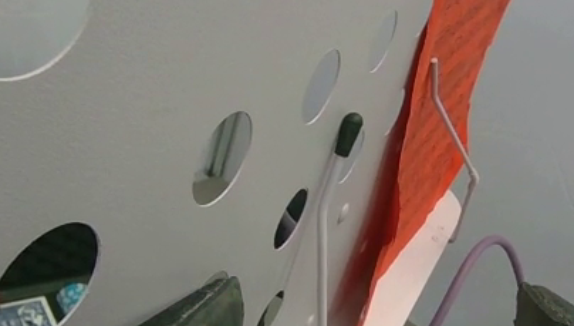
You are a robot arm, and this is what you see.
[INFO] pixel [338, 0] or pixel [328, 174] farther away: Pixel [328, 174]
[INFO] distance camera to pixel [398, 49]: 0.209m
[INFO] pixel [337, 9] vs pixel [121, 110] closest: Pixel [121, 110]
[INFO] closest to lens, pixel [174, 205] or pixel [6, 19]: Pixel [6, 19]
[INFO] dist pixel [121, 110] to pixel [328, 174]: 0.107m
